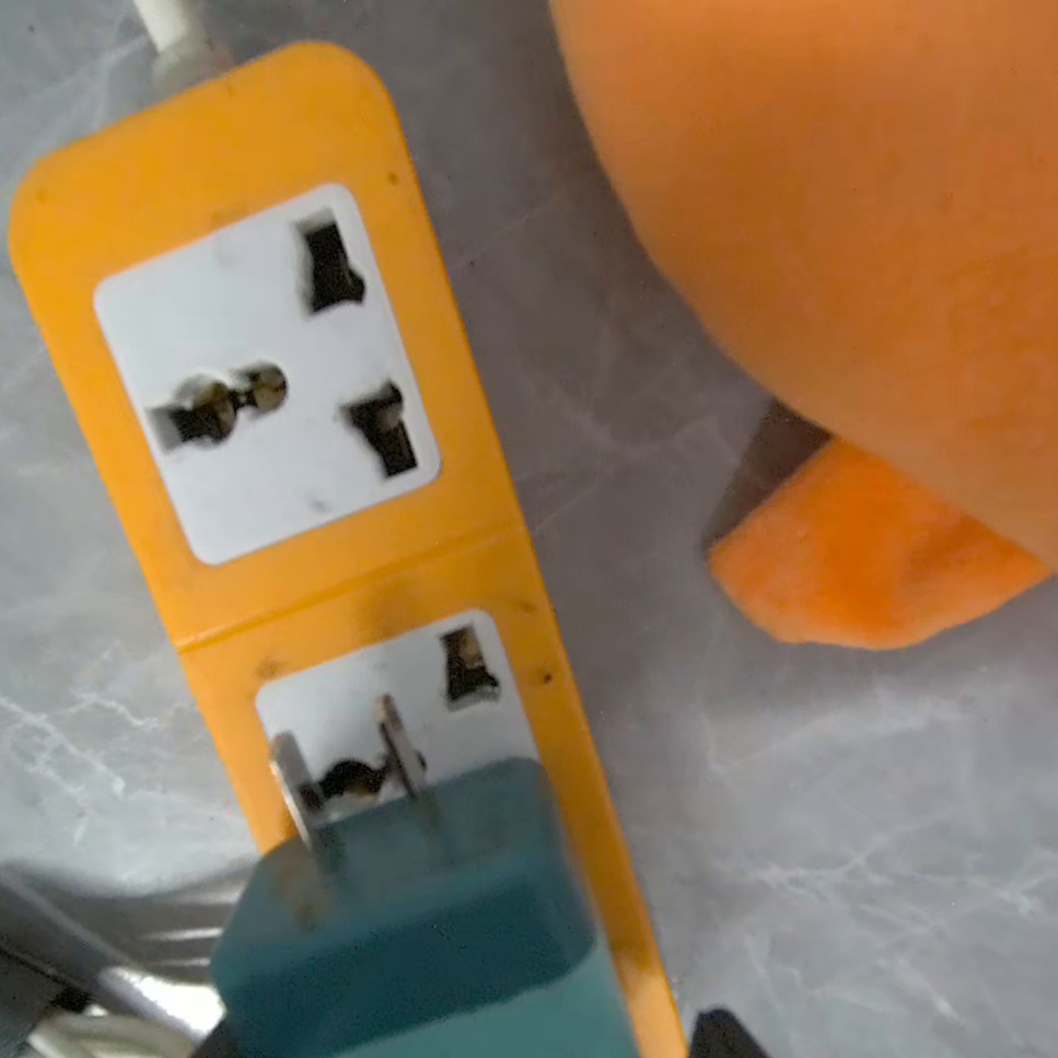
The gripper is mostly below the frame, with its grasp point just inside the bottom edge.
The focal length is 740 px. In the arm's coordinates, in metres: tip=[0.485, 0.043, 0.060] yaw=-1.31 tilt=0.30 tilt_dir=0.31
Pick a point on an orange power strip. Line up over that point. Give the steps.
Orange power strip: at (212, 111)
Spot straight below the gripper: (458, 1053)
Offset right in the picture ≈ -0.029 m
Offset up in the picture ≈ 0.106 m
Picture right, in the arm's axes = (cos(yaw), sin(yaw)) = (cos(-1.31), sin(-1.31)) = (0.258, -0.966)
Picture up, in the arm's axes = (-sin(yaw), cos(yaw)) = (0.966, 0.258)
Move = offset right × picture right + offset up × picture up = -0.029 × (0.258, -0.966) + 0.106 × (0.966, 0.258) = (0.095, 0.055) m
Target = tip + move = (0.485, 0.043) + (0.095, 0.055) = (0.580, 0.098) m
Distance to move = √(0.095² + 0.055²) = 0.110 m
Lined up to begin with (within 0.02 m)? 0.110 ≥ 0.02, so no
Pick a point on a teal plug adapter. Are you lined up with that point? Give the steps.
Teal plug adapter: at (438, 984)
Spot straight below the gripper: (458, 1053)
Offset right in the picture ≈ -0.002 m
Offset up in the picture ≈ 0.019 m
Picture right, in the arm's axes = (cos(yaw), sin(yaw)) = (cos(-1.31), sin(-1.31)) = (0.258, -0.966)
Picture up, in the arm's axes = (-sin(yaw), cos(yaw)) = (0.966, 0.258)
Move = offset right × picture right + offset up × picture up = -0.002 × (0.258, -0.966) + 0.019 × (0.966, 0.258) = (0.018, 0.007) m
Target = tip + move = (0.485, 0.043) + (0.018, 0.007) = (0.503, 0.050) m
Distance to move = √(0.018² + 0.007²) = 0.019 m
Lined up (within 0.02 m)? 0.019 < 0.02, so yes
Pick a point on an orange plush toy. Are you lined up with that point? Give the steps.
Orange plush toy: at (964, 280)
Spot straight below the gripper: (458, 1053)
Offset right in the picture ≈ 0.048 m
Offset up in the picture ≈ 0.086 m
Picture right, in the arm's axes = (cos(yaw), sin(yaw)) = (cos(-1.31), sin(-1.31)) = (0.258, -0.966)
Picture up, in the arm's axes = (-sin(yaw), cos(yaw)) = (0.966, 0.258)
Move = offset right × picture right + offset up × picture up = 0.048 × (0.258, -0.966) + 0.086 × (0.966, 0.258) = (0.095, -0.024) m
Target = tip + move = (0.485, 0.043) + (0.095, -0.024) = (0.580, 0.019) m
Distance to move = √(0.095² + (-0.024)²) = 0.098 m
Lined up (within 0.02 m)? 0.098 ≥ 0.02, so no
